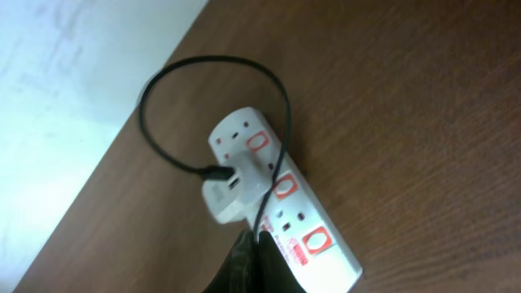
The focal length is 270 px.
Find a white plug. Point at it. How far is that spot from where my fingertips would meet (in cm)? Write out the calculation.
Where the fingertips would meet: pixel (257, 242), depth ≈ 9.5 cm
White plug: pixel (230, 195), depth ≈ 23.5 cm
Forward = object depth - fingertip depth = 23.5 - 9.5 = 14.0 cm
Right of the fingertips ≈ -2.4 cm
Down from the fingertips ≈ 1.0 cm
Total distance = sqrt(forward^2 + right^2 + down^2) = sqrt(14.0^2 + (-2.4)^2 + 1.0^2) = 14.2 cm
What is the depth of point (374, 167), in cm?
22.3
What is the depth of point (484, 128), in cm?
18.3
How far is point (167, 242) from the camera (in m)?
0.373
